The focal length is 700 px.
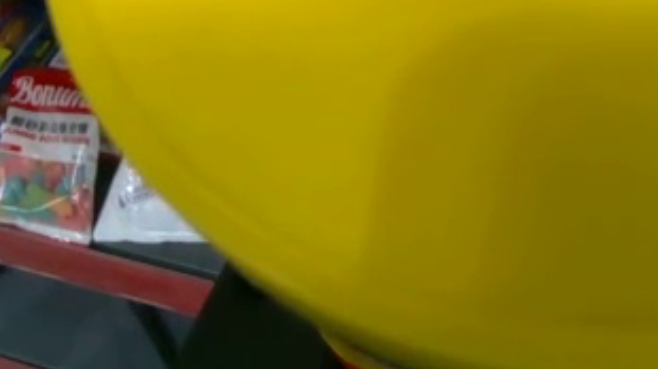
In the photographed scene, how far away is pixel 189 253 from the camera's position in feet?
2.180

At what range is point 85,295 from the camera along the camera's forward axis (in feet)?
3.552

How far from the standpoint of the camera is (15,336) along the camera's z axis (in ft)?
3.513

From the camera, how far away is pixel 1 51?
2.512 feet

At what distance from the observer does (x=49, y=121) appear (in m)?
0.702

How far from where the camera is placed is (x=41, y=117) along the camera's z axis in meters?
0.706

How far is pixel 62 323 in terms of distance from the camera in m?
1.068

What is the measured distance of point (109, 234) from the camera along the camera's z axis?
0.676 meters

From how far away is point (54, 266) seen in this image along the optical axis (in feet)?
2.319
